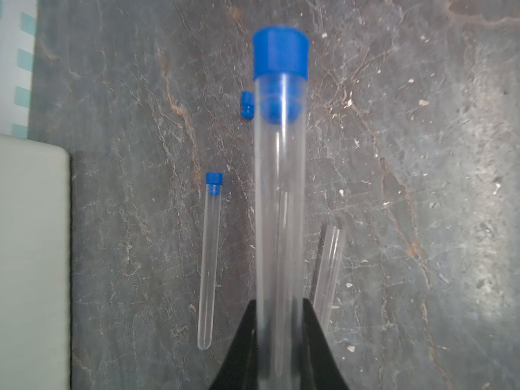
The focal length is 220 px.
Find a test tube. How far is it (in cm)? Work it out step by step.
Pixel: (213, 176)
Edges: (205, 349), (214, 172)
Span in the image = √((214 − 205)² + (349 − 172)²) = 177 px
Actual span ≈ 16.6 cm
Distance = focal length × actual span / span in the image = 220 × 16.6 / 177 = 20.6 cm
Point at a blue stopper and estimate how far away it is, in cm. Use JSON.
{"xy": [247, 99], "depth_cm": 20.3}
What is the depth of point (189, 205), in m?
0.234
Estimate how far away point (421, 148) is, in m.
0.166
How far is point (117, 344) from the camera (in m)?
0.257
